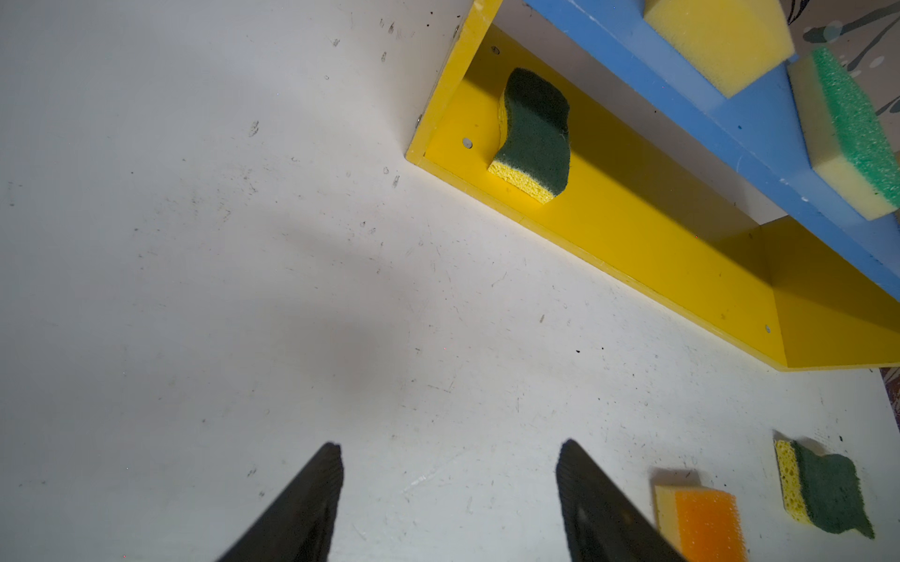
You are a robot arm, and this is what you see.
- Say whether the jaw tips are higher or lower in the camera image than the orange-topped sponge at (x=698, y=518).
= higher
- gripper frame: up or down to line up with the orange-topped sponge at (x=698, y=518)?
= down
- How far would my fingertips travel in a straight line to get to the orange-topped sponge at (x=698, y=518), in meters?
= 0.273
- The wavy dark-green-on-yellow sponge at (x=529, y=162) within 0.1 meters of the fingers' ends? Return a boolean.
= false
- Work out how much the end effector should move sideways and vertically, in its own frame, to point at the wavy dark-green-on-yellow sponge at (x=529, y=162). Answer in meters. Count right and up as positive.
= 0.071, 0.048
